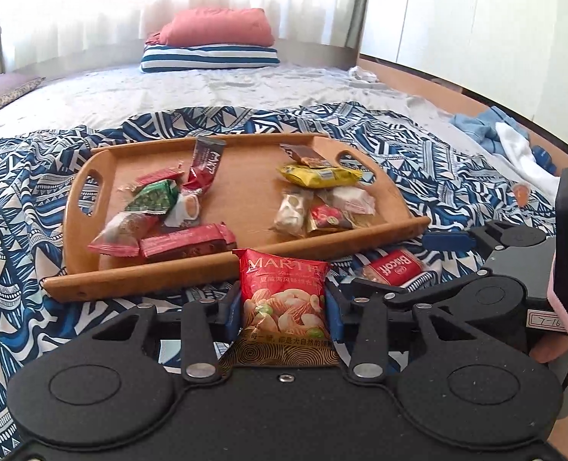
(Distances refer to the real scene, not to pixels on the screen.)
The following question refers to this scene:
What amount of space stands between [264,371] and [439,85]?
51.83 inches

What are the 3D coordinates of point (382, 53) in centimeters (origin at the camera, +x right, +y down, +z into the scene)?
(51.6, -91.9, 121.4)

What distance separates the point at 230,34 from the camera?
102.8cm

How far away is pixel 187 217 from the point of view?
0.804ft

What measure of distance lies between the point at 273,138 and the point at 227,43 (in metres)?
0.962

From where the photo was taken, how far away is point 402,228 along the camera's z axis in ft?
0.889

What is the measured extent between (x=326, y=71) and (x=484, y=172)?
1.006 m

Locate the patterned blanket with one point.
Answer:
(28, 207)

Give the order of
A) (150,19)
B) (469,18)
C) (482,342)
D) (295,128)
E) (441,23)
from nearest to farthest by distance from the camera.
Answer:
(482,342) < (295,128) < (469,18) < (441,23) < (150,19)

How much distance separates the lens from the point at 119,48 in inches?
42.33

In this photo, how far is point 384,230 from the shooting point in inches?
10.28

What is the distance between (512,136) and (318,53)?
1.285m

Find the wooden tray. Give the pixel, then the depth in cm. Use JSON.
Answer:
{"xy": [249, 193], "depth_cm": 30.9}

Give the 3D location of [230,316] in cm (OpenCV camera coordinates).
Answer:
(-2.0, 3.3, 10.4)

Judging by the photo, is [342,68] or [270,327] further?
[342,68]

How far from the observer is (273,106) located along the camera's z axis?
2.053 feet

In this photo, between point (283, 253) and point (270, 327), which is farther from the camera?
point (283, 253)

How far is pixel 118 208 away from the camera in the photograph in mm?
257

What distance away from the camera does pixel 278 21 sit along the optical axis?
129.0 centimetres
